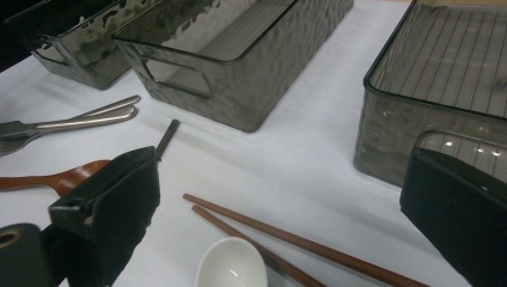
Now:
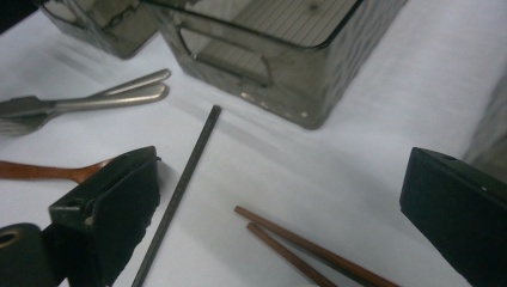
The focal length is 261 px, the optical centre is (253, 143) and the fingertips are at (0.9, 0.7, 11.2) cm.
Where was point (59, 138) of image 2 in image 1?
[38, 154]
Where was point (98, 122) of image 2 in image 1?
[75, 139]
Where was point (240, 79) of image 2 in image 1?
[192, 95]
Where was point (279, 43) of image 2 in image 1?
[209, 60]
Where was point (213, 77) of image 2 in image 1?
[173, 97]
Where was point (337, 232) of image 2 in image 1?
[270, 208]
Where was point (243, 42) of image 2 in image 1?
[187, 63]
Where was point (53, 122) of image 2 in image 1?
[33, 142]
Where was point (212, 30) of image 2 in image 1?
[166, 57]
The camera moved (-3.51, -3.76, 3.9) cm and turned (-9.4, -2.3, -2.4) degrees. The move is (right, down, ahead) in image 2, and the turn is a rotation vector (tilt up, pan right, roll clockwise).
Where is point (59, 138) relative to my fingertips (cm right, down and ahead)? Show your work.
In image 1: (38, 154)
Lens distortion: small
Corrected for the turn = (38, 154) rotated by (9.4, 2.3, 2.4) degrees = (54, 103)
Parallax in y = 103 - 138 = -35 px
Pixels from centre = 103 - 143 = -40 px
Depth = (focal length · move down - pixels from centre · move ahead) / parallax = (261 · (-3.76) - (-40) · 3.9) / (-35) = (-981.36 - (-156)) / (-35) = -825.36 / (-35) = 23.6 cm
Right of the camera ≈ -17.7 cm
Down from the camera ≈ -0.5 cm
Offset = (right, down, depth) - fingertips = (-17.7, -0.5, 23.6) - (0.9, 0.7, 11.2) = (-18.6, -1.2, 12.4) cm
Between the fingers? no
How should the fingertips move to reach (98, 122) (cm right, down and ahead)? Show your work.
In image 1: (75, 139)
Lens distortion: small
Corrected for the turn = (75, 139) rotated by (9.4, 2.3, 2.4) degrees = (88, 89)
Parallax in y = 89 - 122 = -33 px
Pixels from centre = 89 - 143 = -54 px
Depth = (focal length · move down - pixels from centre · move ahead) / parallax = (261 · (-3.76) - (-54) · 3.9) / (-33) = (-981.36 - (-210.6)) / (-33) = -770.76 / (-33) = 23.4 cm
Right of the camera = (x - centre x) · depth / focal length = (98 - 253) · 23.4 / 261 = -13.9 cm
Down from the camera = (y - centre y) · depth / focal length = (122 - 143) · 23.4 / 261 = -1.9 cm
Offset = (right, down, depth) - fingertips = (-13.9, -1.9, 23.4) - (0.9, 0.7, 11.2) = (-14.8, -2.6, 12.2) cm
Between the fingers? no
